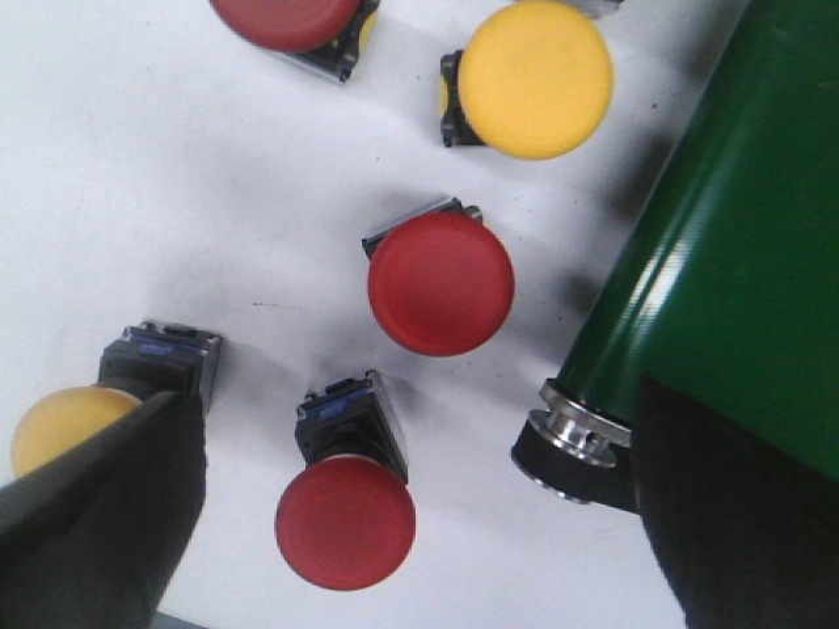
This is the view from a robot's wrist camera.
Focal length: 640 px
| true width of the red button near (345,514) | 3.7 centimetres |
| the red button near (345,514) depth estimate | 17.4 centimetres |
